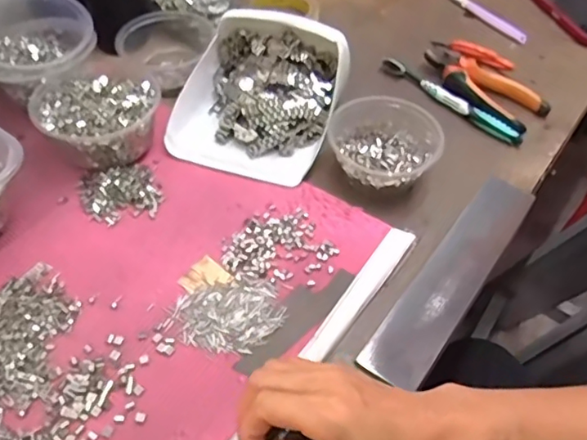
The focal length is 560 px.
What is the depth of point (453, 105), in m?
0.619
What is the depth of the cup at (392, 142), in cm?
54.3
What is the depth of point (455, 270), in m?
0.475
